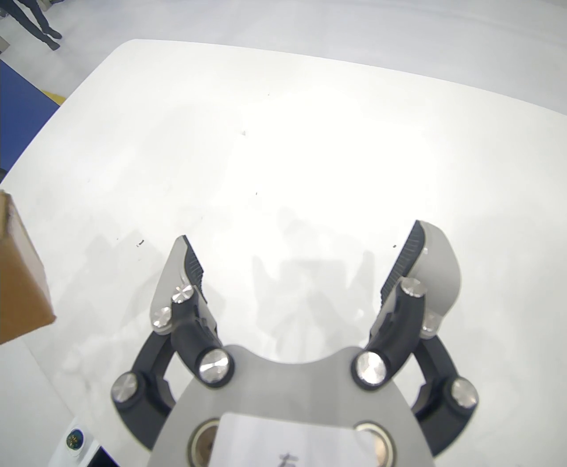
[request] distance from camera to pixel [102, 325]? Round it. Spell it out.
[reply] twenty-four centimetres
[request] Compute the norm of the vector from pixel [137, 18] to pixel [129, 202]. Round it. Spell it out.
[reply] three hundred forty-four centimetres
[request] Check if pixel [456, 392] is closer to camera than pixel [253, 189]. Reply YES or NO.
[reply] YES
